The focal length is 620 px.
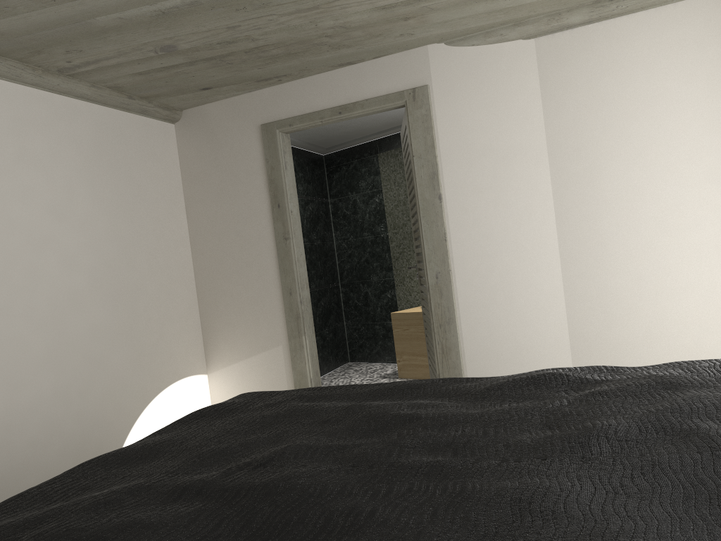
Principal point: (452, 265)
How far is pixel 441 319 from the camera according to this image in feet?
14.5

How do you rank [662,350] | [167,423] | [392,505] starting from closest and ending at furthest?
[392,505] < [662,350] < [167,423]

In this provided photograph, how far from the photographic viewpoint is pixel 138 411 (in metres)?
4.52

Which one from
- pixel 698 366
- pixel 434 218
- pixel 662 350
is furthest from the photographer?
pixel 434 218

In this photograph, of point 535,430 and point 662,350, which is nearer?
point 535,430

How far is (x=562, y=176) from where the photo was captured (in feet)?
13.6

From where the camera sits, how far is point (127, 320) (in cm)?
451

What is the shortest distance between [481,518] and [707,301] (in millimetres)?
3038

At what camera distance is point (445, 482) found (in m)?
1.49

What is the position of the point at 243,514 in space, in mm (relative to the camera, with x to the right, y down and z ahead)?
(-489, 581, 1439)

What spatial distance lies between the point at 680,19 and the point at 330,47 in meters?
2.26

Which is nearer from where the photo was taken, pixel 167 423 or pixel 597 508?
pixel 597 508

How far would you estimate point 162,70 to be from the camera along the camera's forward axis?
419 cm

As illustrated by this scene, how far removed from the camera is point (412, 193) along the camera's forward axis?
490 cm

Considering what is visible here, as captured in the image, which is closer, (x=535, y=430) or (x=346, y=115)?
(x=535, y=430)

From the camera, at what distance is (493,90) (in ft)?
13.9

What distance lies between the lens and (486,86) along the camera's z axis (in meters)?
4.25

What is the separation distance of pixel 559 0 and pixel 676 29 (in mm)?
748

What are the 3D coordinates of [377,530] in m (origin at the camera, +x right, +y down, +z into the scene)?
(-0.15, 0.53, 1.23)

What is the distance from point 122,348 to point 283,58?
2.37m

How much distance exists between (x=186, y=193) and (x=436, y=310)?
2523 millimetres

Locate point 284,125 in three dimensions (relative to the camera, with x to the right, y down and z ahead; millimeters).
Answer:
(-1316, -1099, 4825)

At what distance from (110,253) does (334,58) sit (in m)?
2.14
